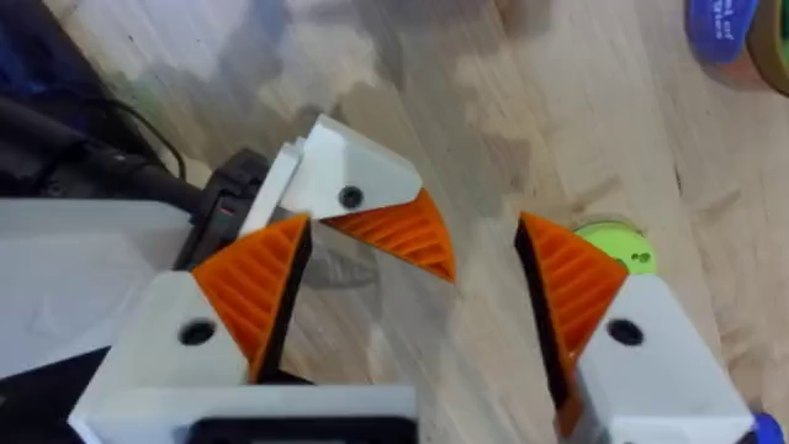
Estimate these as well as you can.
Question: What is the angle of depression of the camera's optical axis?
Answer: 67°

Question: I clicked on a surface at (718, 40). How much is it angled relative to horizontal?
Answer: 82°

